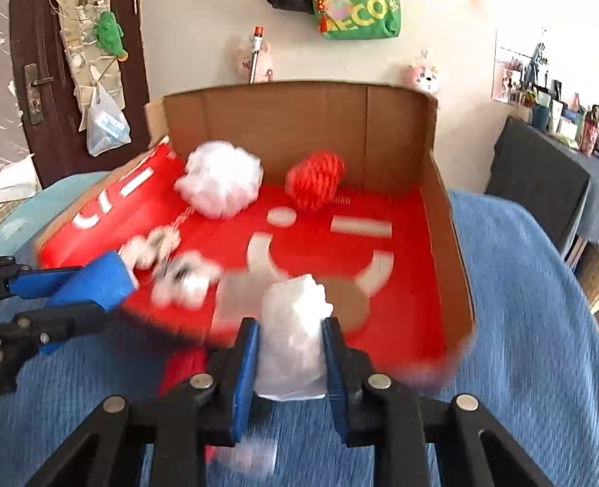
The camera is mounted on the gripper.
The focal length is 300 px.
> Let me know the depth of the surface at <259, 382>. (in m) Leave out the unit.
0.103
> What's the distance to the surface at <328, 221> from the camera position (m)? Leave out the unit.
0.317
> What's the difference between how far the surface at <114, 96> is and how far the surface at <290, 203> is from the camera (m)? Leave out the unit.
0.728
> How far is the surface at <259, 382> from the surface at <114, 96> (m)? Leave out the unit.
1.504
> Is the surface at <363, 358> farther from the camera than the surface at <287, 266>?
no
> From the camera, how far is the surface at <420, 247> (m)? Leave out the unit.
0.253
> Using depth, how far is the surface at <290, 203> from the surface at <328, 221> (m)? Leave out the unit.
0.056
